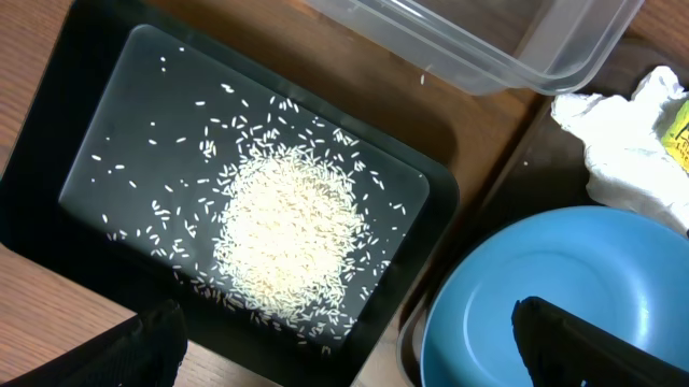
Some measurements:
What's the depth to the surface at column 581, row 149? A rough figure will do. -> I'd estimate 25 centimetres.
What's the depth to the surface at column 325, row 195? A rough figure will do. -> I'd estimate 26 centimetres.
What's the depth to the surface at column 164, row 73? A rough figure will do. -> I'd estimate 25 centimetres.
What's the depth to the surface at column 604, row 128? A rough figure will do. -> I'd estimate 24 centimetres.
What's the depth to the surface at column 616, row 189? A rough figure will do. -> I'd estimate 25 centimetres.
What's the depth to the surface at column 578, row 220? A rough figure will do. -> I'd estimate 23 centimetres.
